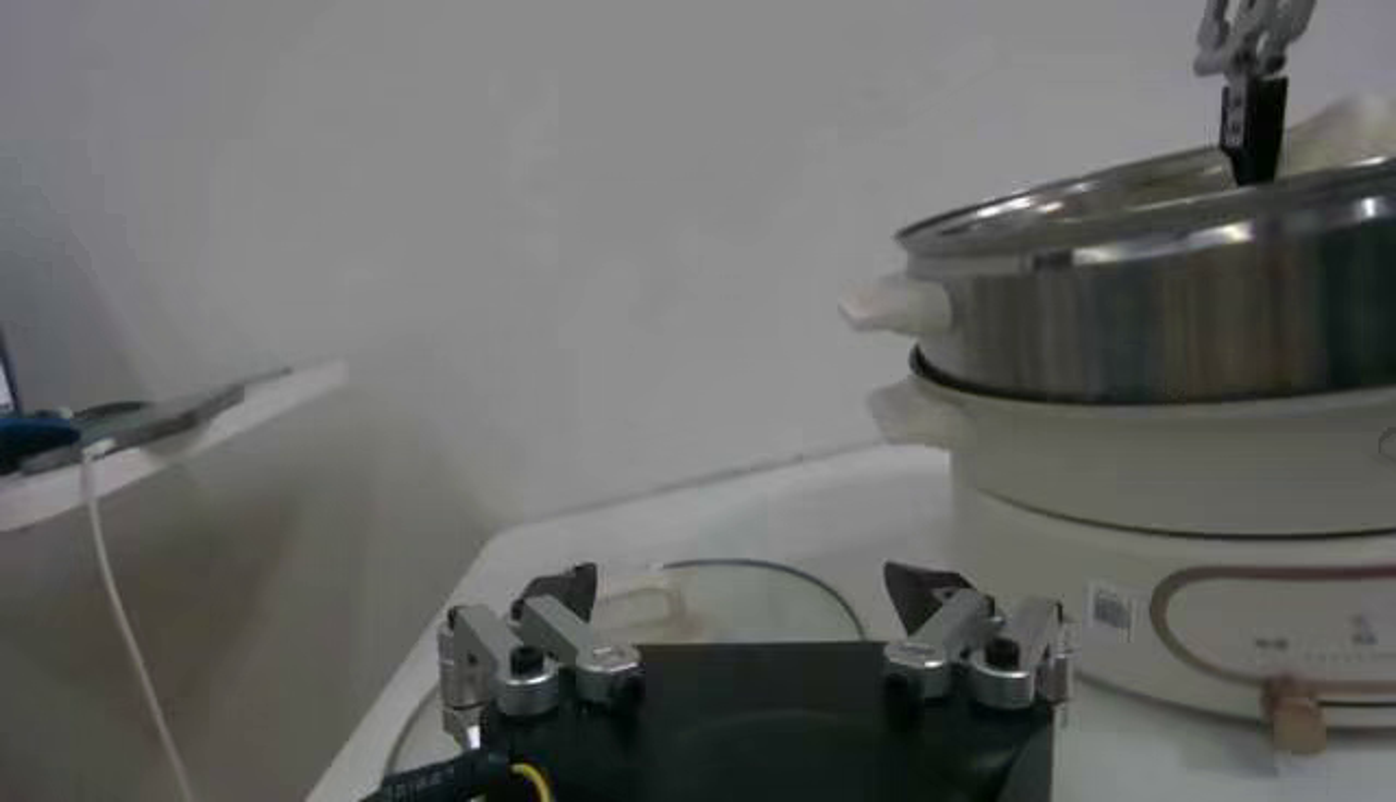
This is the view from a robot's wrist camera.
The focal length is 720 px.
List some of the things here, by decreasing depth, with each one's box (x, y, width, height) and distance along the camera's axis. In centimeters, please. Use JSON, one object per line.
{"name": "white wall shelf", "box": [0, 362, 345, 172], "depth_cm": 33.6}
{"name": "white electric cooker", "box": [844, 148, 552, 604], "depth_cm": 26.6}
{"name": "stainless steel steamer pot", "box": [851, 148, 545, 257], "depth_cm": 25.4}

